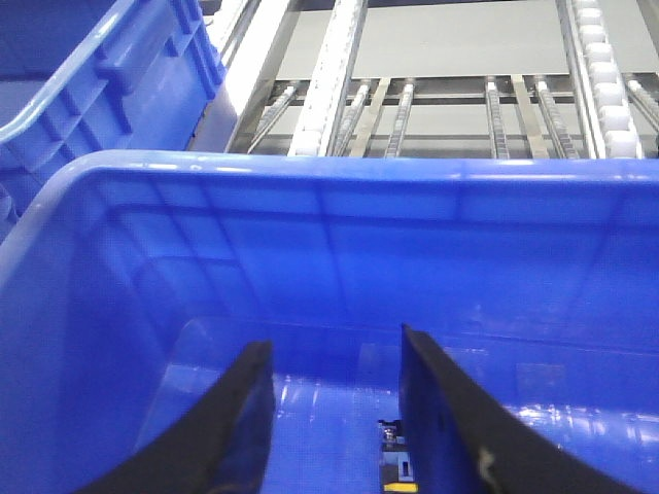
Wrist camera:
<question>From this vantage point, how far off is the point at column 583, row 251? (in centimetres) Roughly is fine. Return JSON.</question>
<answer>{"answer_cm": 25}</answer>
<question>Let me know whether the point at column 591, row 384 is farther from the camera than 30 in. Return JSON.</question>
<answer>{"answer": false}</answer>
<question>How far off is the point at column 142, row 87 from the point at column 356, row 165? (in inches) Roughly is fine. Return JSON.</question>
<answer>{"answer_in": 11}</answer>
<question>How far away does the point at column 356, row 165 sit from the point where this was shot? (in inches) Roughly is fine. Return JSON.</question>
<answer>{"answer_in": 10}</answer>
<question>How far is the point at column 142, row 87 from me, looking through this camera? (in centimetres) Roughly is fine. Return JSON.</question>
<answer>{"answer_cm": 43}</answer>
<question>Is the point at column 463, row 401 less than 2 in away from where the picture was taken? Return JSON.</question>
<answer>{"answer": false}</answer>
